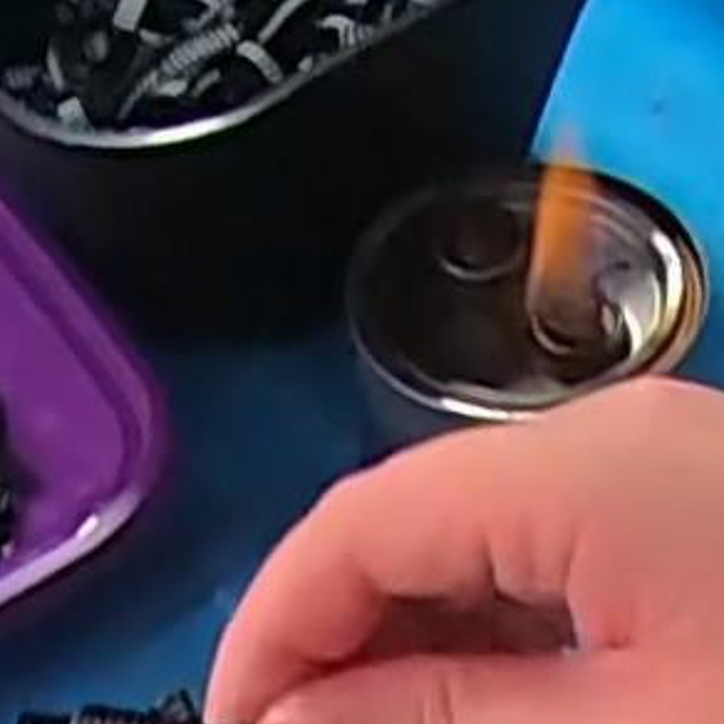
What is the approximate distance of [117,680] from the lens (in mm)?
386

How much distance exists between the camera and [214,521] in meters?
0.403

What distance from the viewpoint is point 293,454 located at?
1.337 feet

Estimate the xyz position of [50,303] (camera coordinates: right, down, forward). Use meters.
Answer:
(-0.074, -0.014, 0.420)

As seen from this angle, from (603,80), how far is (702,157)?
0.136 feet

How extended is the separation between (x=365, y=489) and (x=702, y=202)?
25.6 centimetres

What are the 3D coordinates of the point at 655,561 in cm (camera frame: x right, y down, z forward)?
(3.8, 2.6, 21.7)

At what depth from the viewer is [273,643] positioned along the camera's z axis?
0.799 feet

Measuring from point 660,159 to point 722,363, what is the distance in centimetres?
7.8

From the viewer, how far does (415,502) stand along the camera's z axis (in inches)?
9.24

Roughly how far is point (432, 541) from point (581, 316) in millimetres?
148

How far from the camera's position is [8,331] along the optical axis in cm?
43.7

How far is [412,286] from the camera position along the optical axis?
15.48 inches

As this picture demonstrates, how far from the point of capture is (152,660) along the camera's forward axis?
0.388 meters

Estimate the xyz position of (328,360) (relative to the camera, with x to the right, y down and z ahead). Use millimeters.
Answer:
(-8, 0, 421)

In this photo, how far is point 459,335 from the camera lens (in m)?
0.389
